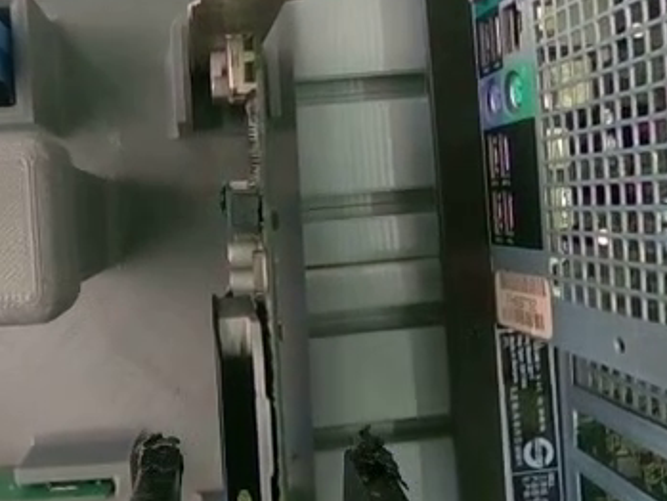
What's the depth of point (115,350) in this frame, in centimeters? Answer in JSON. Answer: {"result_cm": 24.5}
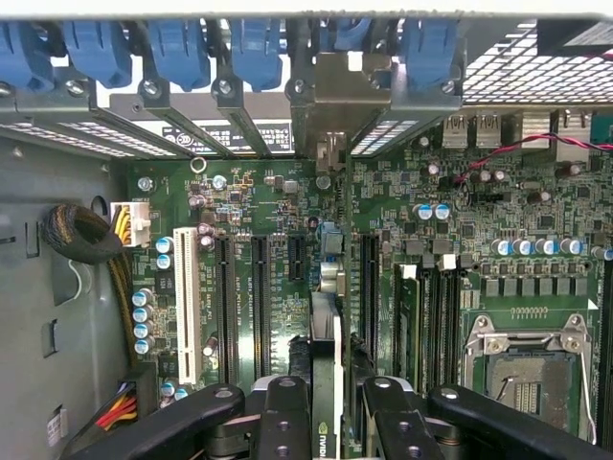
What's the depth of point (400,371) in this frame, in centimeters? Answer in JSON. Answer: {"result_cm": 22.0}
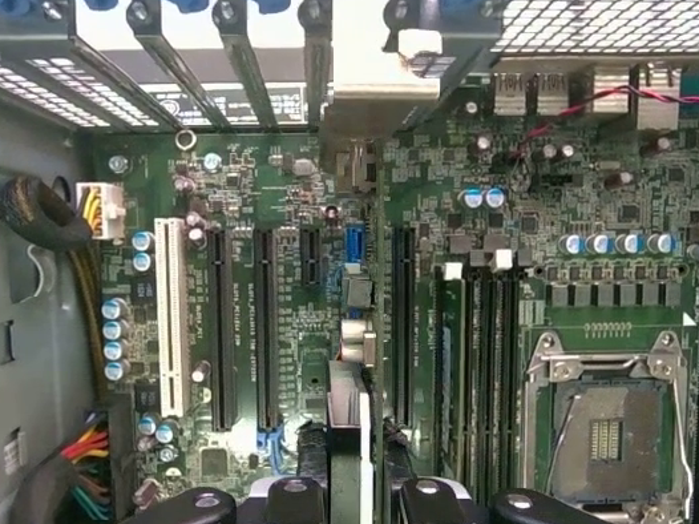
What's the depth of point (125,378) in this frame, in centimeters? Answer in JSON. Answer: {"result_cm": 22.9}
